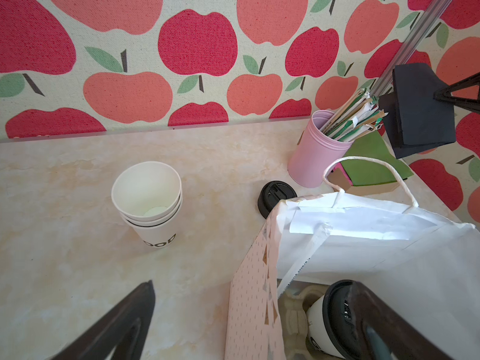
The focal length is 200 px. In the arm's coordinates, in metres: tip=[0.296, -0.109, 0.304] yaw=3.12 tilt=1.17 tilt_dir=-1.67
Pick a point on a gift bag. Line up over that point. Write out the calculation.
Gift bag: at (424, 260)
Going straight down, the gripper lands at: (213, 338)
Offset right in the image: about 0.234 m
Offset up in the image: about 0.059 m
Image right, in the arm's axes = (cos(yaw), sin(yaw)) = (cos(3.12), sin(3.12)) = (-1.000, 0.022)
Image up, in the arm's axes = (-sin(yaw), cos(yaw)) = (-0.022, -1.000)
Move = offset right * image right + offset up * image up = 0.234 * (-1.000, 0.022) + 0.059 * (-0.022, -1.000) = (-0.235, -0.054) m
Goal = tip + move = (0.296, -0.109) + (-0.235, -0.054) = (0.061, -0.163) m
Length of the move = sqrt((-0.235)^2 + (-0.054)^2) = 0.241 m
Lined up already (within 0.02 m)? 0.241 >= 0.02, so no
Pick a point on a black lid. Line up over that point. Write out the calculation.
Black lid: at (276, 191)
Going straight down, the gripper lands at: (213, 338)
Offset right in the image: about 0.112 m
Offset up in the image: about 0.244 m
Image right, in the arm's axes = (cos(yaw), sin(yaw)) = (cos(3.12), sin(3.12)) = (-1.000, 0.022)
Image up, in the arm's axes = (-sin(yaw), cos(yaw)) = (-0.022, -1.000)
Move = offset right * image right + offset up * image up = 0.112 * (-1.000, 0.022) + 0.244 * (-0.022, -1.000) = (-0.117, -0.242) m
Goal = tip + move = (0.296, -0.109) + (-0.117, -0.242) = (0.179, -0.351) m
Length of the move = sqrt((-0.117)^2 + (-0.242)^2) = 0.269 m
Lined up already (within 0.02 m)? 0.269 >= 0.02, so no
